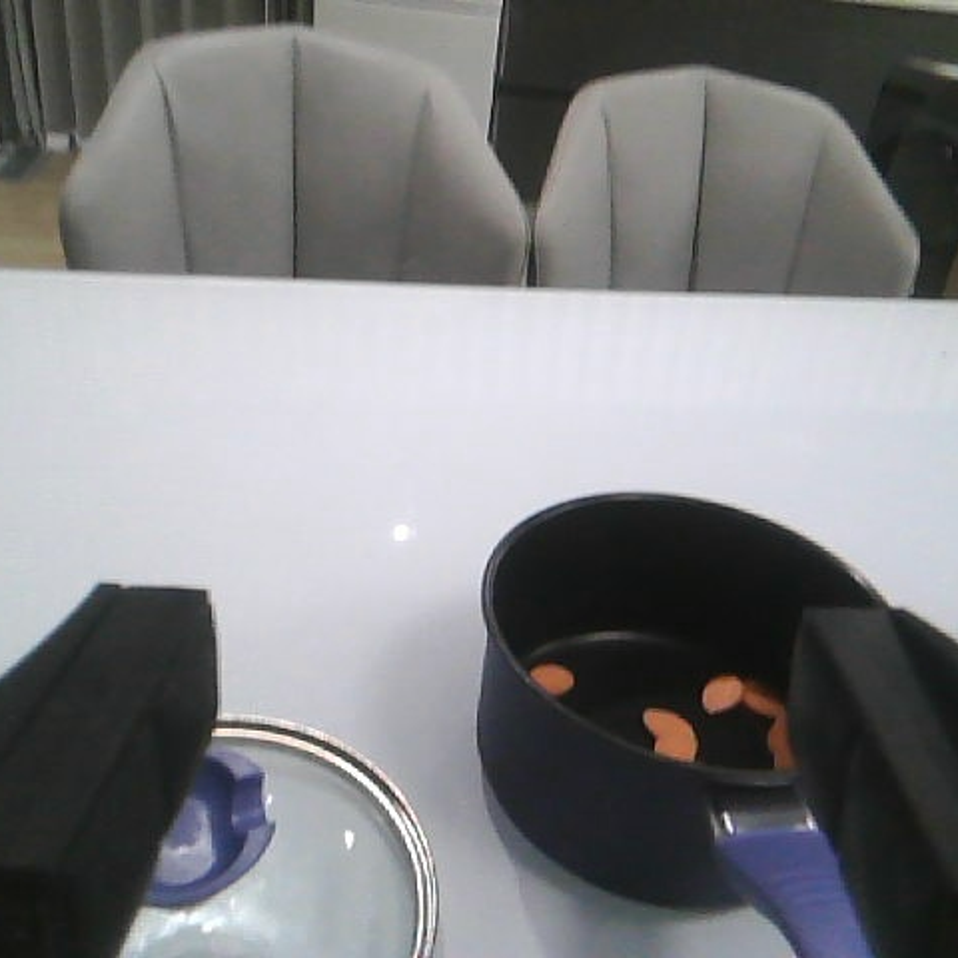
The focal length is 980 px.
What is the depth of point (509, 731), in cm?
36.4
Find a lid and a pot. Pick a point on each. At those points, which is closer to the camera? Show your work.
Lid: pixel (296, 853), depth ≈ 36.9 cm
Pot: pixel (641, 593), depth ≈ 46.9 cm
Depths: 36.9 < 46.9
Closer to the camera: lid
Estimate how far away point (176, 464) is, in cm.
59.3
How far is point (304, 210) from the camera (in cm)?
111.9
